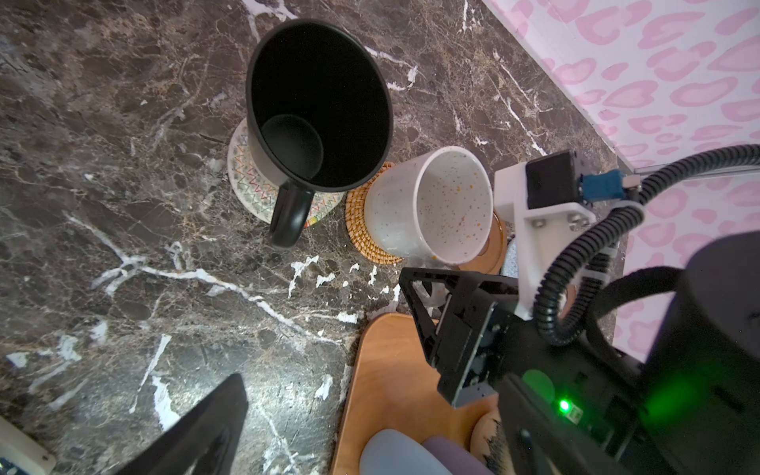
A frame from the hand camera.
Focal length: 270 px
Operator: Which way should the camera pan to bring the cream woven coaster at (242, 172) to the centre of the view, right or left?
Robot: Left.
Operator: To centre the cream woven coaster at (242, 172) in the photo, should the cream woven coaster at (242, 172) be slid left or right, as seen from the camera?
Robot: Right.
